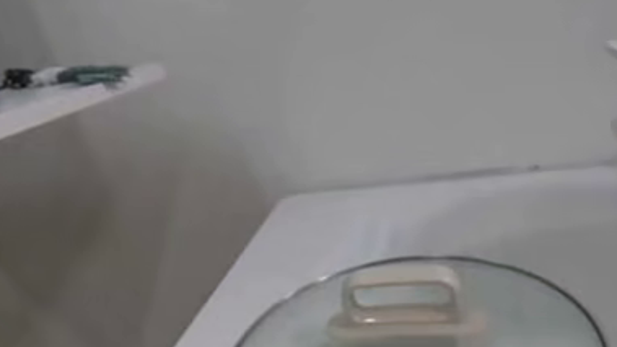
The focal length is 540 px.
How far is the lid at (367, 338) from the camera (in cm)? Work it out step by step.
Actual span ≈ 28.6 cm
Opposite edges: (241, 342), (599, 333)
Span in the image = √((599 - 241)² + (342 - 333)²) = 358 px
Depth = focal length × actual span / span in the image = 540 × 28.6 / 358 = 43.1 cm
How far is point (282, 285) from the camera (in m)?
0.55
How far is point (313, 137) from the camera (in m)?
0.76
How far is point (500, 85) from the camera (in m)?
0.68
